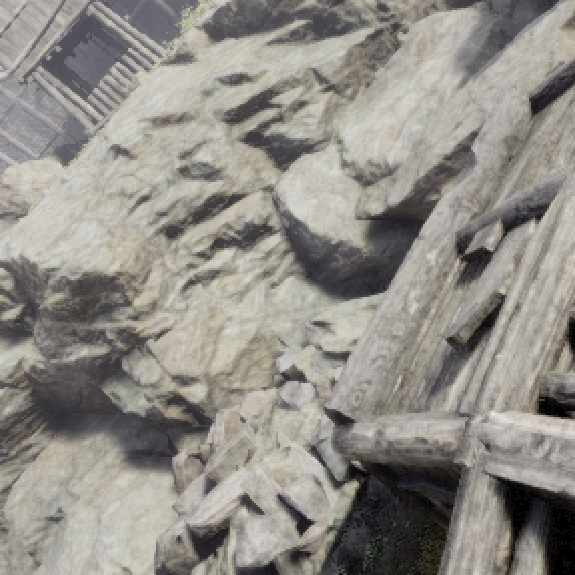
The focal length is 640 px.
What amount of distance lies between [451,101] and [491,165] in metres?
5.18

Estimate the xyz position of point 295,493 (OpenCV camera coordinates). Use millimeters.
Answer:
(184, 3073, 10030)

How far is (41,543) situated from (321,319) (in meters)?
8.97

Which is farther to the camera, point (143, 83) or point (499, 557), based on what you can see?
point (143, 83)

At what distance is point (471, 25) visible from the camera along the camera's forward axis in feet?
47.7

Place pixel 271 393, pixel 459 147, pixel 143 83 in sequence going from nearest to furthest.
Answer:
pixel 459 147 < pixel 271 393 < pixel 143 83

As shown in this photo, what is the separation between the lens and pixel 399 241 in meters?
12.4

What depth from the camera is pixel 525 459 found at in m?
3.64

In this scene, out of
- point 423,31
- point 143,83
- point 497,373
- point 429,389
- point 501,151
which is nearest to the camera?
point 497,373

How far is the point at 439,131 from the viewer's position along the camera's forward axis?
11079 millimetres

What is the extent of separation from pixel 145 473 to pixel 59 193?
6668mm

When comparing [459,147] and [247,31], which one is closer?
[459,147]

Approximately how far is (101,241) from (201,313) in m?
2.54

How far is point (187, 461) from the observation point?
13710 millimetres

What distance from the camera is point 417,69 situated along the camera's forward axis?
13825mm

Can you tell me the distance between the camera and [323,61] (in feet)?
48.8

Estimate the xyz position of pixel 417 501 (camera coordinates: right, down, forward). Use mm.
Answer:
(1327, 2107, 6452)

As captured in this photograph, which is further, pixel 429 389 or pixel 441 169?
pixel 441 169

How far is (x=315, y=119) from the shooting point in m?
14.4

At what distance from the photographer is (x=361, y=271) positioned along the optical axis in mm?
13030

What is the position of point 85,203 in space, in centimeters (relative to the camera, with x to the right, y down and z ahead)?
(-440, -194, 1480)

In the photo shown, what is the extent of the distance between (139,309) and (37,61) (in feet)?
37.7

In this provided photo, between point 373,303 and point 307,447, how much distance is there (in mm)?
2822
